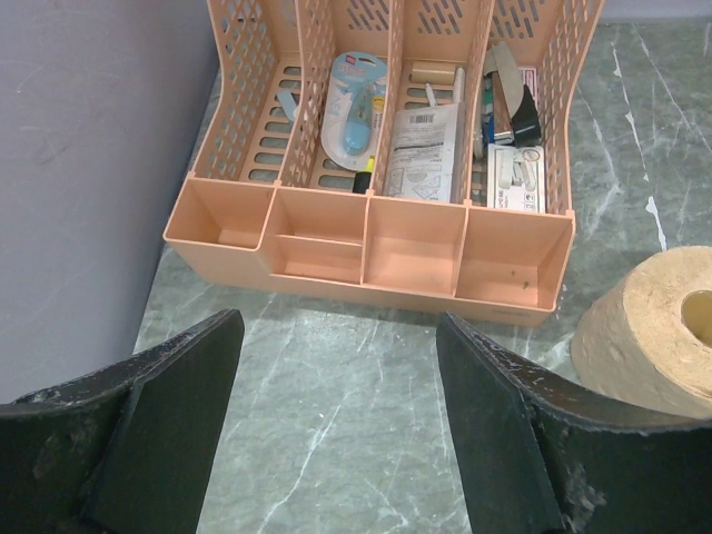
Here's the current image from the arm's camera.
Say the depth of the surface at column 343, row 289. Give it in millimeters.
387mm
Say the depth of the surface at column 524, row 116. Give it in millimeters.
424mm
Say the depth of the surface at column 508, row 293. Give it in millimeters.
406mm
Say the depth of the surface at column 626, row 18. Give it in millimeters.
558mm
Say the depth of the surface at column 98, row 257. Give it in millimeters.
382mm
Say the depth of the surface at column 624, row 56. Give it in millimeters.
530mm
